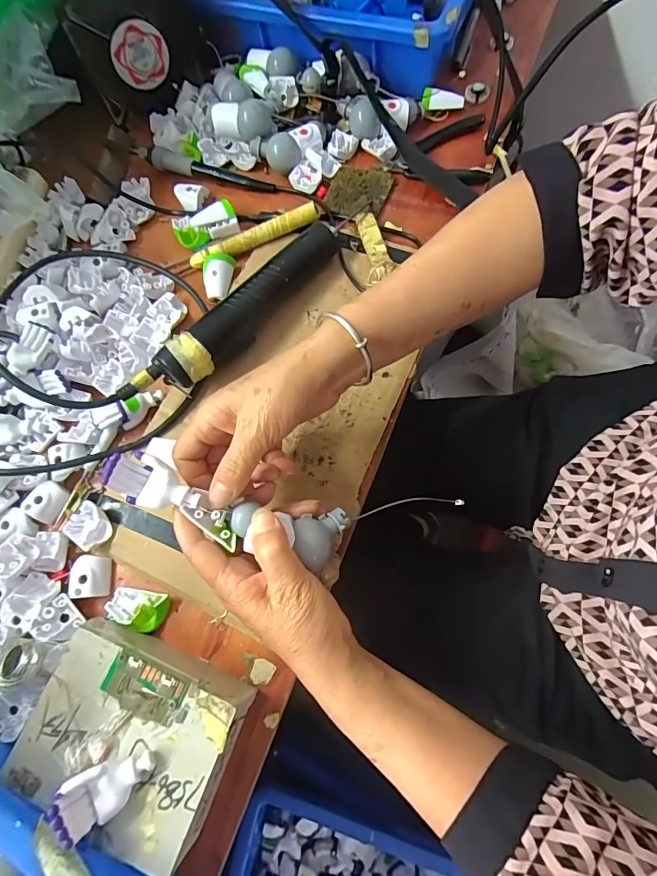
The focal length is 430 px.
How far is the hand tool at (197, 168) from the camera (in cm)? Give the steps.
Edge pixels: (132, 148), (267, 193)
Real span across the view ≈ 15.3 cm
Span in the image = √((267 − 132)² + (193 − 148)²) = 142 px
Depth = focal length × real span ÷ span in the image = 430 × 15.3 ÷ 142 = 46.3 cm
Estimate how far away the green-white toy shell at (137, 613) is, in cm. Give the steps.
Edge pixels: (105, 604), (167, 615)
Real span across the view ≈ 4.8 cm
Span in the image = √((167 − 105)² + (615 − 604)²) = 63 px
Depth = focal length × real span ÷ span in the image = 430 × 4.8 ÷ 63 = 32.8 cm
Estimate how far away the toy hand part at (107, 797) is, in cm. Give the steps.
Edge pixels: (51, 828), (153, 752)
Real span across the view ≈ 7.0 cm
Span in the image = √((153 − 51)² + (828 − 752)²) = 127 px
Depth = focal length × real span ÷ span in the image = 430 × 7.0 ÷ 127 = 23.7 cm
